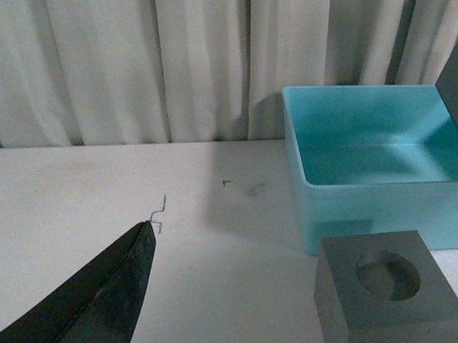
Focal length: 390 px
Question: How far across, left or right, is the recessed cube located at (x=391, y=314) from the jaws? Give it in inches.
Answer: 3.1 in right

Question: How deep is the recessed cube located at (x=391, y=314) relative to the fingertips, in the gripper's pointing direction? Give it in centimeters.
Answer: 10.2 cm

